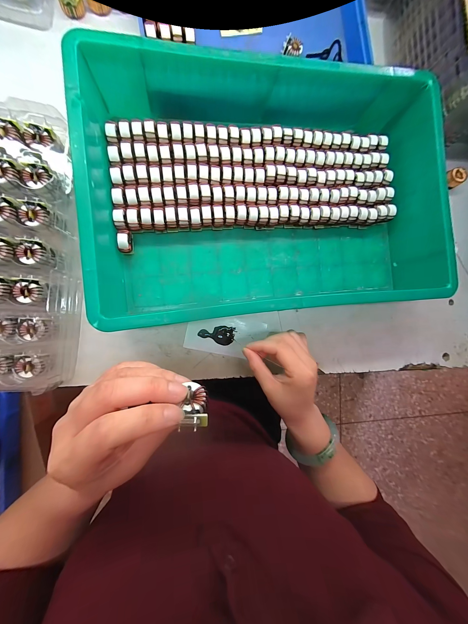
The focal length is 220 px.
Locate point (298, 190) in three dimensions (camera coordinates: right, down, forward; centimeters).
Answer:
(8.7, -16.9, 30.4)

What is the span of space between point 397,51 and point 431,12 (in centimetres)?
4.7

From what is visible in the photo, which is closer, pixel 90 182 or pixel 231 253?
pixel 90 182

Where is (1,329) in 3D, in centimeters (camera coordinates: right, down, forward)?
(-25.3, 1.9, 22.8)

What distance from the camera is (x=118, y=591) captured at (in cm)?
14.6

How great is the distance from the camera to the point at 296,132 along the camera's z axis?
301 millimetres

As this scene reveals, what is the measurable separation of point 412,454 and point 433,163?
1588 millimetres

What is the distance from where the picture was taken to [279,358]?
0.785 ft

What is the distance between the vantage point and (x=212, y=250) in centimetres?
30.1

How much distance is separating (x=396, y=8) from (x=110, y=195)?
543 mm

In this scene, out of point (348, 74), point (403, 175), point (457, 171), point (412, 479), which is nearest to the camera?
point (348, 74)

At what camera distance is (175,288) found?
11.62 inches

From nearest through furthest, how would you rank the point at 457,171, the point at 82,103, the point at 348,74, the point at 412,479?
the point at 82,103
the point at 348,74
the point at 457,171
the point at 412,479

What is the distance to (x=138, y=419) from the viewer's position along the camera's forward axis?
11.5 cm

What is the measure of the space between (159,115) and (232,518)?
0.456m

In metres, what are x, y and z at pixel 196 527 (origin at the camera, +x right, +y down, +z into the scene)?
(-0.031, 0.171, 0.175)

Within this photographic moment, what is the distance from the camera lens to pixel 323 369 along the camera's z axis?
1.123 feet

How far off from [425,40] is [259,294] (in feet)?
1.441

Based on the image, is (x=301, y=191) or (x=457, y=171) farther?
(x=457, y=171)

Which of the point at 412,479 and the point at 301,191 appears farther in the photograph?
the point at 412,479

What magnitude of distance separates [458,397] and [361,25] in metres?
1.801

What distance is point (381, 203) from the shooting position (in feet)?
1.111

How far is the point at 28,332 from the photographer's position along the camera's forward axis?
233 mm
